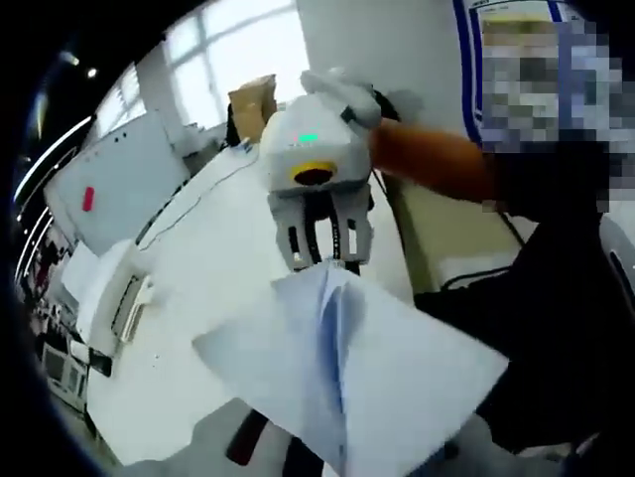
> Going by depth from the camera, is the point at column 263, row 283 the nearer one relative to the point at column 191, row 259? (Y/N)
Y
> I need to know: is the point at column 173, row 275 over 20 centimetres from the camera? (Y/N)
Y
> From where this photo was taken, how far away is the point at column 229, row 108?
Its depth is about 121.0 centimetres.
> Looking at this photo, what's the depth of the point at column 185, row 233?
I'd estimate 67.1 centimetres.
